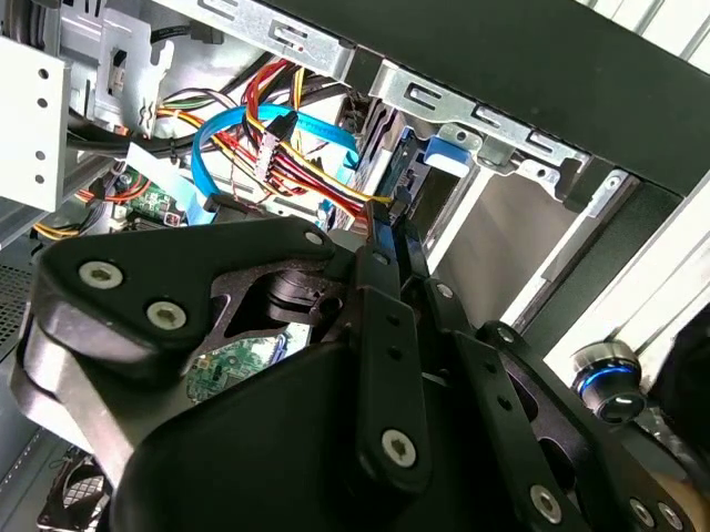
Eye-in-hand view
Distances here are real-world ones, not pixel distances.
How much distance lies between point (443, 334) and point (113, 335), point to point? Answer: 7.4 cm
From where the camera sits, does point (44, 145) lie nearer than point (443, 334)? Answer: no
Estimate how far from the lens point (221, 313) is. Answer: 9.8 cm
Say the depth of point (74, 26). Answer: 27.0 cm
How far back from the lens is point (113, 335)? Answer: 6.5 cm
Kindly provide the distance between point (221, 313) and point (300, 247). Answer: 2.5 cm
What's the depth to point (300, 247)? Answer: 10.9 cm
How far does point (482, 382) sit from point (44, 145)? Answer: 17.0 cm
